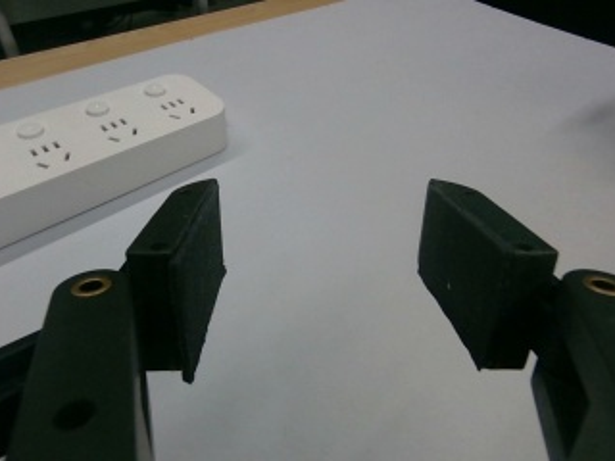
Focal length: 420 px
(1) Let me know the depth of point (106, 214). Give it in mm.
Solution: 250
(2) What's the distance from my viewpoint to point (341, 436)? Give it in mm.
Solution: 174
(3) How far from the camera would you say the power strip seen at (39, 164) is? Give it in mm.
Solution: 225
